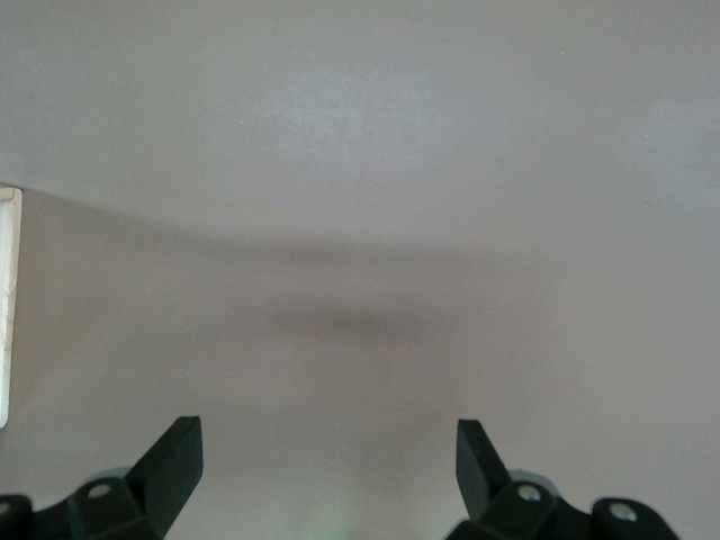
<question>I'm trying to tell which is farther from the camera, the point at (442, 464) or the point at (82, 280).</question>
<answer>the point at (442, 464)</answer>
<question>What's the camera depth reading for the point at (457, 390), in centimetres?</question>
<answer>around 60.7 centimetres</answer>
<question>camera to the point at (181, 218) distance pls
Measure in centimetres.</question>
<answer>around 54.2 centimetres</answer>
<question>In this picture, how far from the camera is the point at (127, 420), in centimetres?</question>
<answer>around 60.8 centimetres</answer>
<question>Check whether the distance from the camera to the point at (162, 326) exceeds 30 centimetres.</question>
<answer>yes</answer>
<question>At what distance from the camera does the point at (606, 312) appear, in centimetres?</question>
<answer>around 58.2 centimetres</answer>
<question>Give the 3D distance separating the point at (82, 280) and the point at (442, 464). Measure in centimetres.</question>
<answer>around 58.1 centimetres</answer>
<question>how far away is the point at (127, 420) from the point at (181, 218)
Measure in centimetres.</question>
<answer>around 29.1 centimetres</answer>
